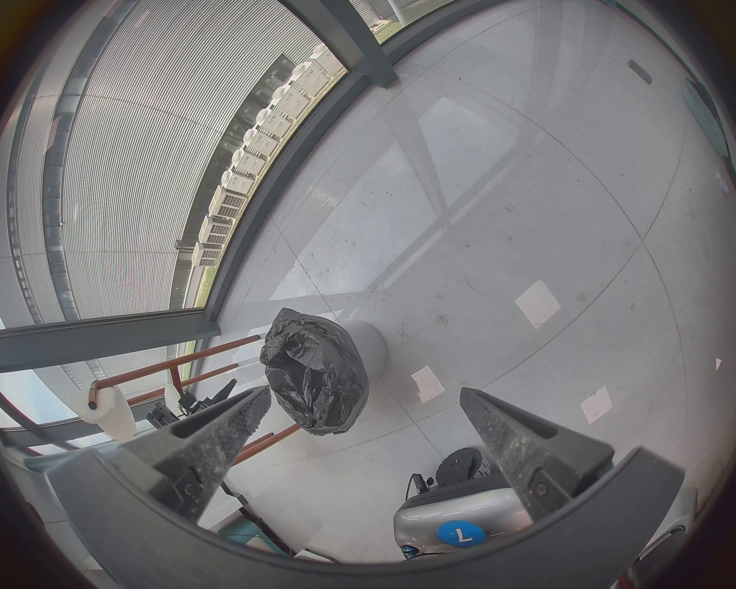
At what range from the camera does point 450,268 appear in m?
0.451

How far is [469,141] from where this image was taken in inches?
15.40

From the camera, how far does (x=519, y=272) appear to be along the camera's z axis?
37.8cm

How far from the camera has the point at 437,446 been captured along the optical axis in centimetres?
48.8

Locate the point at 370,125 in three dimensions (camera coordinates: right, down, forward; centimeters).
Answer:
(1.0, -52.5, 50.7)

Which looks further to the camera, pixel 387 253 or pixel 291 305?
pixel 291 305

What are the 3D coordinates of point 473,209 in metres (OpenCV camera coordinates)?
(0.247, -0.199, 0.412)

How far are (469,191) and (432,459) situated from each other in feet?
2.493

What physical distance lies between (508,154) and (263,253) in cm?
89.2

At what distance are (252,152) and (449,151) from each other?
2.102 ft

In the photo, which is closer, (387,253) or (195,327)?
(387,253)

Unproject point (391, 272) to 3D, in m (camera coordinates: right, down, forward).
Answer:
(0.062, -0.061, 0.521)

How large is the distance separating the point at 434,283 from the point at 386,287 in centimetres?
12.9

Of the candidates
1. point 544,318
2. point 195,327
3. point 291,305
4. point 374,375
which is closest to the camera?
point 544,318

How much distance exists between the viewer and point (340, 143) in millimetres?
563

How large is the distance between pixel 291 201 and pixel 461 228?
1.947 ft

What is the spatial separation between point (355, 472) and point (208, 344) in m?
1.218

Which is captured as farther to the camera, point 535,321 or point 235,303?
point 235,303

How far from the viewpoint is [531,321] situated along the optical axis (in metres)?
0.371

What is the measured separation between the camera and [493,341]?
41.5 cm

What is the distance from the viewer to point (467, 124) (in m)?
0.384

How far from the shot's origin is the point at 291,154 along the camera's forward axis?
0.597 meters

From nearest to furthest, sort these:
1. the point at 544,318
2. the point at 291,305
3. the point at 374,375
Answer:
the point at 544,318
the point at 374,375
the point at 291,305
